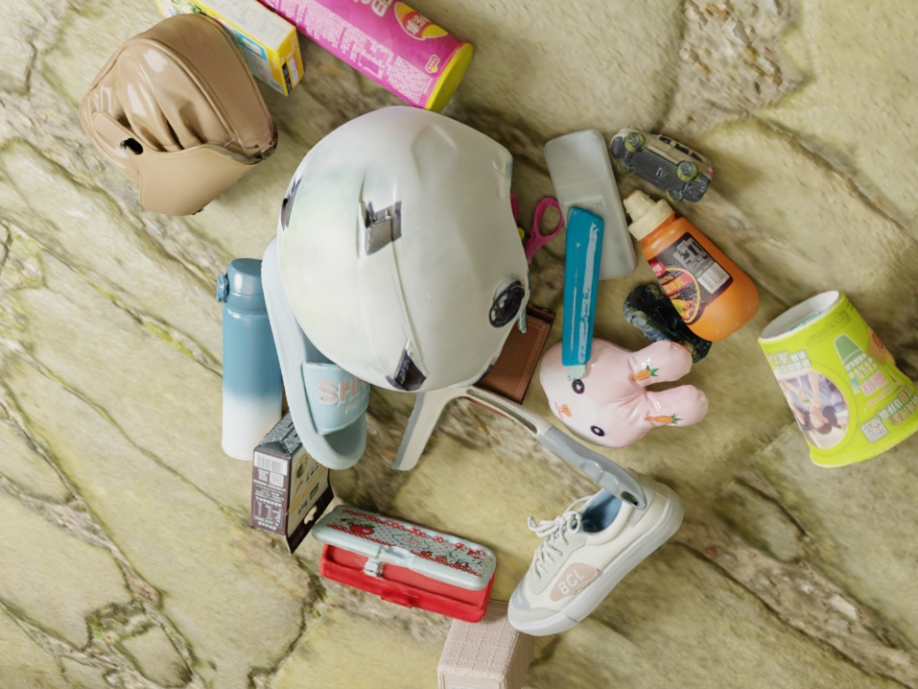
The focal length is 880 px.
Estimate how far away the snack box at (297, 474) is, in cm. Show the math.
Edges: (289, 413), (290, 551)
Actual span across the line of sight ≈ 14.9 cm
Span in pixels = √((290 - 289)² + (551 - 413)²) = 138 px
Depth = focal length · actual span / span in pixels = 880 · 14.9 / 138 = 95.0 cm
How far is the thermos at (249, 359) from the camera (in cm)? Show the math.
Edges: (242, 258), (250, 460)
Actual span across the line of sight ≈ 21.3 cm
Span in pixels = √((250 - 242)² + (460 - 258)²) = 202 px
Depth = focal length · actual span / span in pixels = 880 · 21.3 / 202 = 92.8 cm
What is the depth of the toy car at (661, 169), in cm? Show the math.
Edges: (614, 134), (706, 190)
Actual span across the line of sight ≈ 9.1 cm
Span in pixels = √((706 - 614)² + (190 - 134)²) = 108 px
Depth = focal length · actual span / span in pixels = 880 · 9.1 / 108 = 74.1 cm
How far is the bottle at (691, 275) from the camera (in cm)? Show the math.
Edges: (623, 201), (746, 324)
Actual span across the line of sight ≈ 15.2 cm
Span in pixels = √((746 - 623)² + (324 - 201)²) = 174 px
Depth = focal length · actual span / span in pixels = 880 · 15.2 / 174 = 76.9 cm
